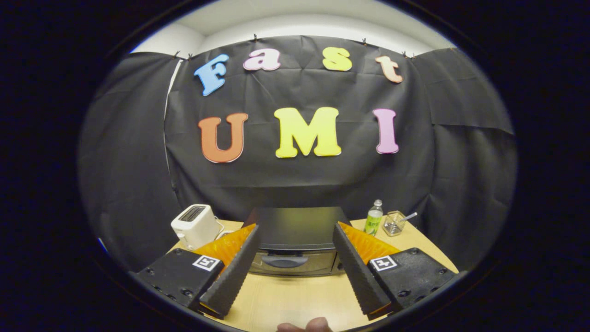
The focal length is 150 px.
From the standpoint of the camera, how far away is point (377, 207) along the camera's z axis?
492mm

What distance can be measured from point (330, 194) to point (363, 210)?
25.2 cm

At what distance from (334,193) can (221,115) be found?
81.9 cm

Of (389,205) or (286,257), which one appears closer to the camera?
(286,257)

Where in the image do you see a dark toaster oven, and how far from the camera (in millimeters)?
(295, 240), 330 millimeters

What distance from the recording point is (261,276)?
354 millimetres

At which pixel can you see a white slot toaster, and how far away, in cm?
[196, 225], 41.3 cm

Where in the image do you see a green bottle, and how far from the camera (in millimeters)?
[373, 218], 489 millimeters

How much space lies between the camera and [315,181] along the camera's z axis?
30.71 inches

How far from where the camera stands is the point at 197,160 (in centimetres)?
73.5

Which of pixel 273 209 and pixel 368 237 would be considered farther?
pixel 273 209

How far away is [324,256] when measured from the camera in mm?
301

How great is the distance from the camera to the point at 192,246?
38.9 cm

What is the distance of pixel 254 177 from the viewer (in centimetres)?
76.9

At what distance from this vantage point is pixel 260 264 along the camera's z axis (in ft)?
1.102

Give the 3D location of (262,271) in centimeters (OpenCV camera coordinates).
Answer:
(-10.9, 34.6, 35.4)

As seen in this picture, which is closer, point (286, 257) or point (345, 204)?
point (286, 257)

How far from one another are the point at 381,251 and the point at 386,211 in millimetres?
937

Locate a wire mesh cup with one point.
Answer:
[394, 223]

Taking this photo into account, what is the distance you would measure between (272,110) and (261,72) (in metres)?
0.320

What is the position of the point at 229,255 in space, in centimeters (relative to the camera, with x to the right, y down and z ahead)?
(-4.9, 6.7, 8.2)
